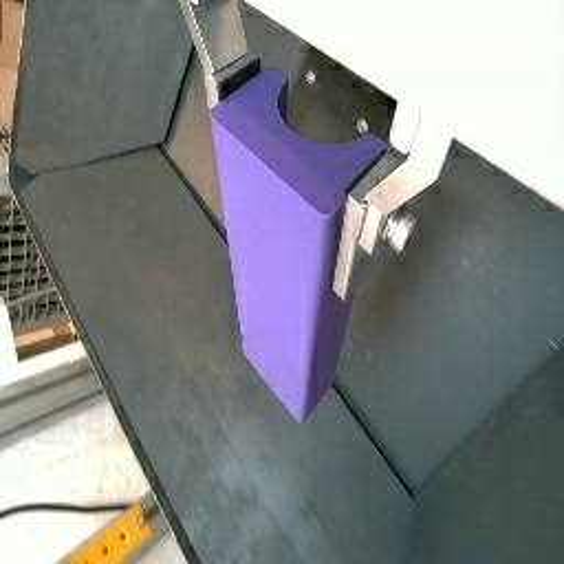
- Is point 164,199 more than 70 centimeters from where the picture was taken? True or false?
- false
